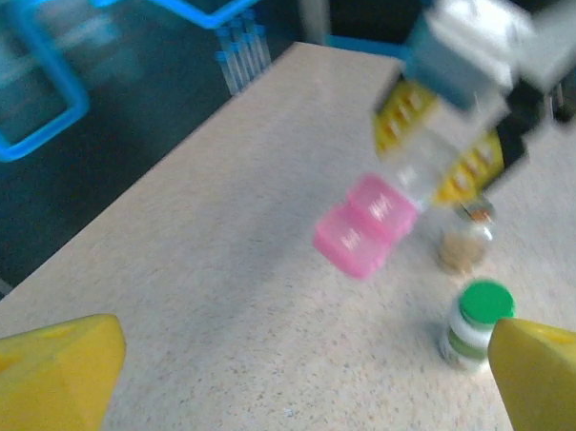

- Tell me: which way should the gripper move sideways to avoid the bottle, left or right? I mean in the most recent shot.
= left
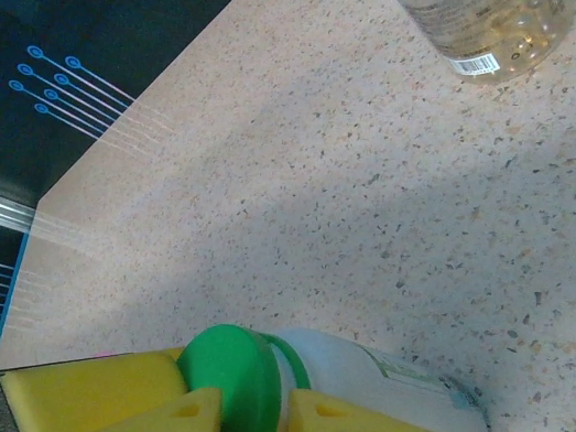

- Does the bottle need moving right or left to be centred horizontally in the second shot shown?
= left
